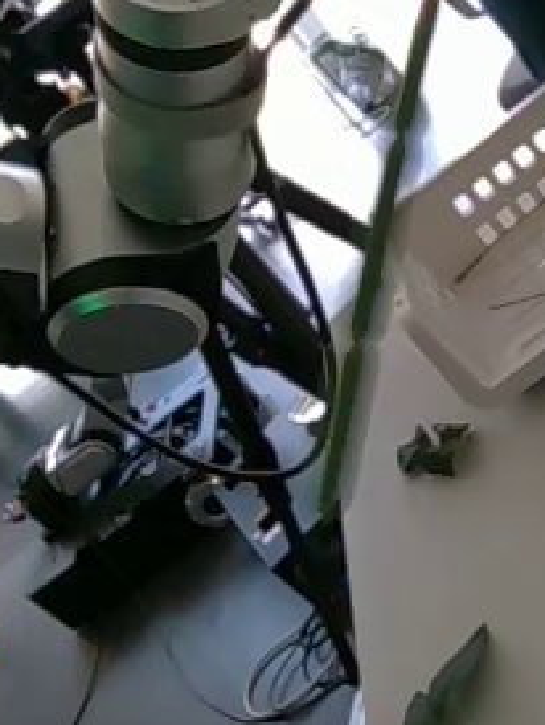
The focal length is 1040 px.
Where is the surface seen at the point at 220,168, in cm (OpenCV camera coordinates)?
(-2.3, -9.0, 48.4)

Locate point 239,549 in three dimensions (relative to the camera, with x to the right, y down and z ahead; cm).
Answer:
(-7.5, 44.6, 253.3)

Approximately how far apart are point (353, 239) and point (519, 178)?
1.553 feet

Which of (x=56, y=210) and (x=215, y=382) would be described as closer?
(x=56, y=210)

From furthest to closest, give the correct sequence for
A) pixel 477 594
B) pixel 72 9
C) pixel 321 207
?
pixel 321 207 > pixel 72 9 > pixel 477 594

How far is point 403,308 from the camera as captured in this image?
826 millimetres

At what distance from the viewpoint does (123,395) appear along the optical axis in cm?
283.3

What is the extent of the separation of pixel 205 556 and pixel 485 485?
1.882 meters

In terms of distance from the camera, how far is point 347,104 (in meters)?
4.220

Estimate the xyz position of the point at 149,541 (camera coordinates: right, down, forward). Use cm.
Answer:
(-30.8, 45.3, 270.9)

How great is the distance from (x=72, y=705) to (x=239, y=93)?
7.695ft

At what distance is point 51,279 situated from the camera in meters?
0.509

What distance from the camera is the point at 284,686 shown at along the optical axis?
205.4 cm

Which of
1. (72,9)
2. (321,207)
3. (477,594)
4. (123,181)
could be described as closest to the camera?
(123,181)

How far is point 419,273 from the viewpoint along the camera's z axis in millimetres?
955

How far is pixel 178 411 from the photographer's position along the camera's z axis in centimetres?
291.8

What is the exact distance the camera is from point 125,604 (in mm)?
2723

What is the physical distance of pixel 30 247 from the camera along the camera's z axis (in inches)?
20.15

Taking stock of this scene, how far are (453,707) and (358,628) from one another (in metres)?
0.142

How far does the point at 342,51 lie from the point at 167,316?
385.2 cm

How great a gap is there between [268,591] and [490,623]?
165.9cm

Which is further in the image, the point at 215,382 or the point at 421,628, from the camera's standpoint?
the point at 215,382

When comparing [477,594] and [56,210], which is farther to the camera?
[477,594]
